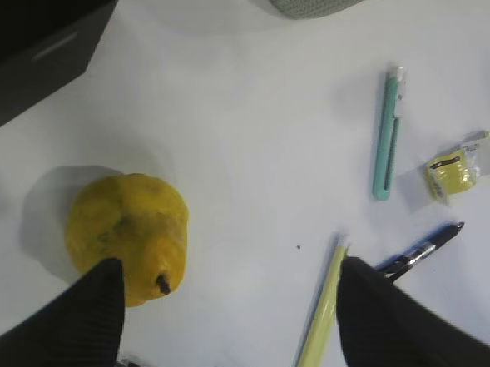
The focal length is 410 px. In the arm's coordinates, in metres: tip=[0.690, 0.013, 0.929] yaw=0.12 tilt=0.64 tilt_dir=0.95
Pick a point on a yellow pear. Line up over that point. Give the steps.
Yellow pear: at (130, 218)
Where the gripper would land: (160, 262)
Error right in the picture ≈ -0.009 m
Error up in the picture ≈ 0.019 m
Picture right, in the arm's axes = (cos(yaw), sin(yaw)) = (cos(0.12), sin(0.12)) = (0.993, 0.120)
Picture up, in the arm's axes = (-sin(yaw), cos(yaw)) = (-0.120, 0.993)
Move = error right × picture right + error up × picture up = -0.009 × (0.993, 0.120) + 0.019 × (-0.120, 0.993) = (-0.011, 0.018) m
Target = tip + move = (0.690, 0.013) + (-0.011, 0.018) = (0.679, 0.031) m
Length of the move = √((-0.011)² + 0.018²) = 0.021 m
Lined up already (within 0.02 m)? 0.021 ≥ 0.02, so no
